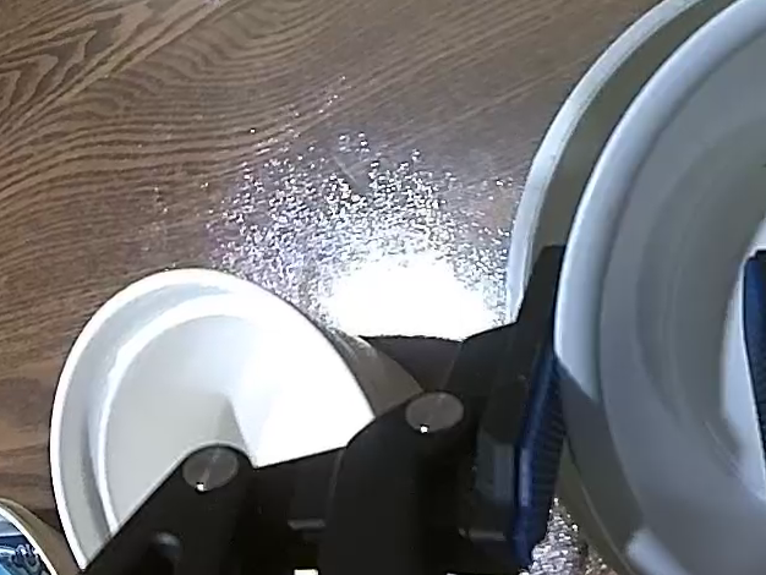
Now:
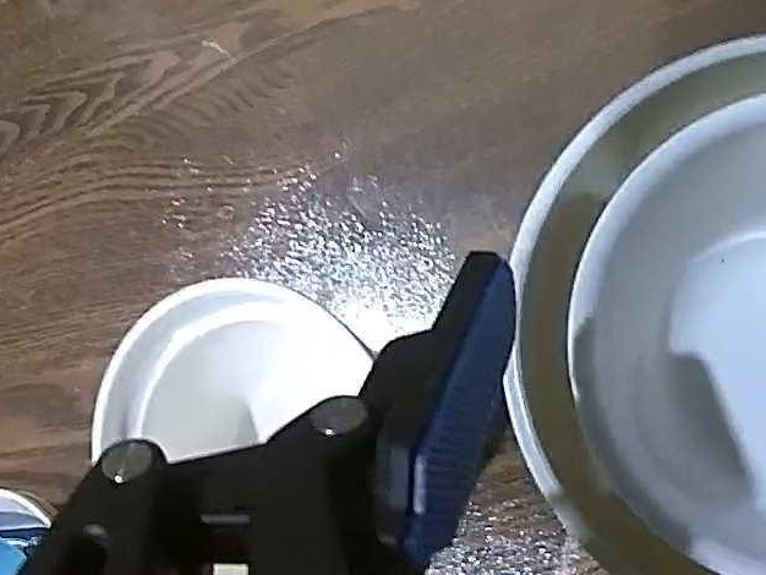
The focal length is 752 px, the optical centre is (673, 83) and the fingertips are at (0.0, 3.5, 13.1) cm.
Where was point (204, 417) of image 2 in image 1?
[180, 415]
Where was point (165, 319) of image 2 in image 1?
[122, 315]
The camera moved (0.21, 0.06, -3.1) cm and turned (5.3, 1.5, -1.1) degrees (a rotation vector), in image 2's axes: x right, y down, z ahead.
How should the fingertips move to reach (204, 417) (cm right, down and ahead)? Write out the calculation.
In image 1: (180, 415)
Lens distortion: too large to triangulate
Depth ≈ 15.4 cm
Right of the camera ≈ -12.2 cm
Down from the camera ≈ 8.7 cm
From the fingertips = (right, down, depth) - fingertips = (-12.2, 8.7, 15.4) - (0.0, 3.5, 13.1) = (-12.2, 5.2, 2.3) cm
If I closed now, would that point be between the fingertips? no
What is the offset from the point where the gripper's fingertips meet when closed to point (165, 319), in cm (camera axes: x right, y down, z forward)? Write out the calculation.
In image 1: (122, 315)
Lens distortion: too large to triangulate
Depth ≈ 13.9 cm
Right of the camera ≈ -11.8 cm
Down from the camera ≈ 5.5 cm
From the fingertips = (right, down, depth) - fingertips = (-11.8, 5.5, 13.9) - (0.0, 3.5, 13.1) = (-11.8, 2.0, 0.8) cm
If I closed now, would that point be between the fingertips? no
